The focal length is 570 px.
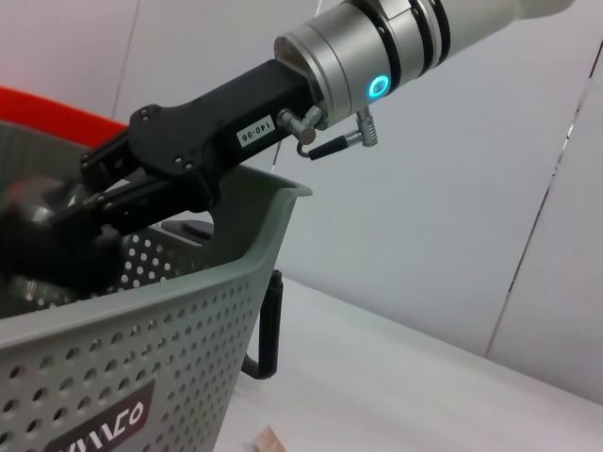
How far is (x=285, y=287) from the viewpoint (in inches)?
32.00

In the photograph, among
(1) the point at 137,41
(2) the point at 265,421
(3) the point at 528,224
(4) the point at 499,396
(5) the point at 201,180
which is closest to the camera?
(5) the point at 201,180

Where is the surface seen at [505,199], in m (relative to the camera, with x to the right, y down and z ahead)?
(0.284, -0.041, 0.780)

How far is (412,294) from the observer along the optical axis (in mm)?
829

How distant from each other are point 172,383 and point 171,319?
0.125 feet

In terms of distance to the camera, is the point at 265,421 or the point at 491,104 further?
the point at 491,104

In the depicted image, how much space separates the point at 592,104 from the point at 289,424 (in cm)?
57.1

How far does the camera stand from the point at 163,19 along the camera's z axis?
92.2 centimetres

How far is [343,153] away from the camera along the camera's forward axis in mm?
846

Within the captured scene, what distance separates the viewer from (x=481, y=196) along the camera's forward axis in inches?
31.08

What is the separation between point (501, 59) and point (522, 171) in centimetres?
15.2

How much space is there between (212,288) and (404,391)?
40.5 centimetres

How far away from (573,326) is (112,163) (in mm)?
661

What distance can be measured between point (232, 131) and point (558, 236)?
59.3 cm

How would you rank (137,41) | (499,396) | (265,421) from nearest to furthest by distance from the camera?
(265,421)
(499,396)
(137,41)

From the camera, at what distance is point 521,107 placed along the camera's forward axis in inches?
30.15

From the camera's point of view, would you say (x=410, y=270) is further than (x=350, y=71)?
Yes

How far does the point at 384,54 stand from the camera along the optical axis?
1.037 feet

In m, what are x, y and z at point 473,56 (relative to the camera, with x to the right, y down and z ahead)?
(0.240, -0.234, 0.780)

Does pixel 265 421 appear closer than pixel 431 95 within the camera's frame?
Yes

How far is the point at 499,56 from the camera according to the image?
77.0 cm

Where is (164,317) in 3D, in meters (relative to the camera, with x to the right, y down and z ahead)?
(-0.048, 0.033, 0.212)

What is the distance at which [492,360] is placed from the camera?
31.50 inches
